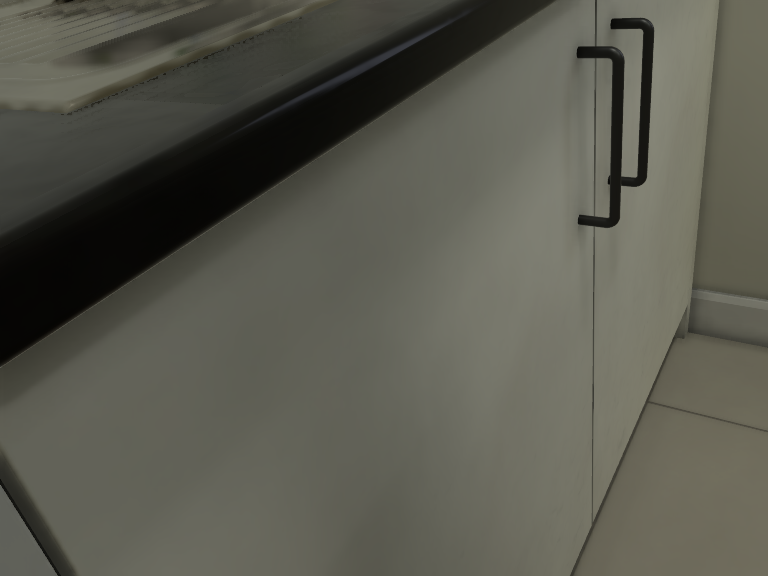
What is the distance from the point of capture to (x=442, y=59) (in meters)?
0.333

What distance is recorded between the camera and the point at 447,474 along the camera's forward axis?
0.515 metres

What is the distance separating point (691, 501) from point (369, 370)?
2.924ft

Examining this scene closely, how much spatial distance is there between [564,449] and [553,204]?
31.0 centimetres

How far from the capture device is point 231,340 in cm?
29.7

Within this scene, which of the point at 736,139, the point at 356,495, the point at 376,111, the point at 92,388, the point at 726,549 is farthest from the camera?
the point at 736,139

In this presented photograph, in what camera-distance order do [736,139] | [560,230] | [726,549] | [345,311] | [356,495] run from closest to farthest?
1. [345,311]
2. [356,495]
3. [560,230]
4. [726,549]
5. [736,139]

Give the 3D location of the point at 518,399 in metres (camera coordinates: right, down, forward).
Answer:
(0.119, 0.099, 0.619)

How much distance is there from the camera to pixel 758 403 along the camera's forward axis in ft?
4.059

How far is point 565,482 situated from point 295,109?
672 mm

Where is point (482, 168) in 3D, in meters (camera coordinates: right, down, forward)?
(0.067, -0.081, 0.475)

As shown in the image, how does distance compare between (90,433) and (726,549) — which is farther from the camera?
(726,549)

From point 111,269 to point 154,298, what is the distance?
6.1 centimetres

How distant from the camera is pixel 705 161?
1248 millimetres

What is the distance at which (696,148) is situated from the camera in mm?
1147

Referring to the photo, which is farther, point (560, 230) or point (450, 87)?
point (560, 230)

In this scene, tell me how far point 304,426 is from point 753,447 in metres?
1.054

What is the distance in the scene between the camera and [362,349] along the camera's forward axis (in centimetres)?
38.6

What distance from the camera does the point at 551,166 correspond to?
58.8 cm

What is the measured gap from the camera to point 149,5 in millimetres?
519

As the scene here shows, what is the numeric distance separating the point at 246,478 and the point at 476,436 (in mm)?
269

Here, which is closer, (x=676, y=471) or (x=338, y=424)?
(x=338, y=424)

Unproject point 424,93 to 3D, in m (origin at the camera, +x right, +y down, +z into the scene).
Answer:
(0.023, -0.110, 0.394)
